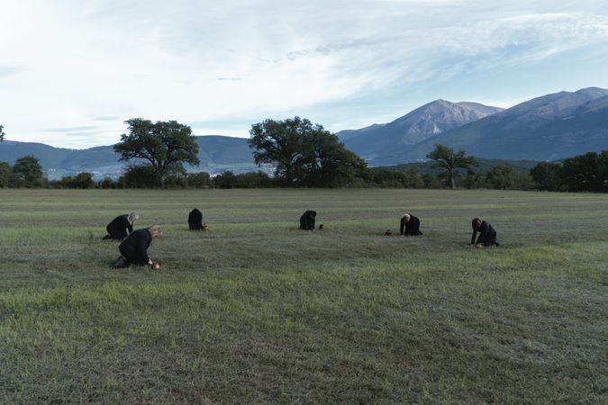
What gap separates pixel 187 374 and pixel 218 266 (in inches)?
223

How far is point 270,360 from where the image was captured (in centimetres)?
532

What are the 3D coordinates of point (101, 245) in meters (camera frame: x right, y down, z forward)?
(-6.21, 1.31, 13.08)

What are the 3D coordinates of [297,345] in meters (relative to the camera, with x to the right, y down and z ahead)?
(-0.09, 1.94, 5.79)

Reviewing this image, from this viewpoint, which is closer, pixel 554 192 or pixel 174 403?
pixel 174 403

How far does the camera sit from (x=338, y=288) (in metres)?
8.67

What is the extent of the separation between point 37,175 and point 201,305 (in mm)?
71915

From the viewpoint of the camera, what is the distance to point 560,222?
21.3 m

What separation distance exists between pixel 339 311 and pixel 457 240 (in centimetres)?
920

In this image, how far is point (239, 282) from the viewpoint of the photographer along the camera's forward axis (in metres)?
9.01

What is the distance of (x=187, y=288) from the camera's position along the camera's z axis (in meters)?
8.45

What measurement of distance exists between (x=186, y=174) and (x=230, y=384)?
209ft

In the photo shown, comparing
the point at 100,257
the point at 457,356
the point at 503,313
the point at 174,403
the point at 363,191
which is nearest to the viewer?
the point at 174,403

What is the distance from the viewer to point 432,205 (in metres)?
34.8

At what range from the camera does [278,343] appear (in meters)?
5.84

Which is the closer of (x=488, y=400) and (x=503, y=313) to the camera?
(x=488, y=400)

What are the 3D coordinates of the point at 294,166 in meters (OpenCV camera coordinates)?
(-1.51, -5.95, 71.38)

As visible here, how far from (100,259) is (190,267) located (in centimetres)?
257

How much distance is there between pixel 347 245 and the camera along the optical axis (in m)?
14.0

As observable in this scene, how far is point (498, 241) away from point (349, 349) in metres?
11.0

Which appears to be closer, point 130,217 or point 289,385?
point 289,385

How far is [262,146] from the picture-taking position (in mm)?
72562

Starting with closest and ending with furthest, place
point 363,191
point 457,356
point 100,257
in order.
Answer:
1. point 457,356
2. point 100,257
3. point 363,191
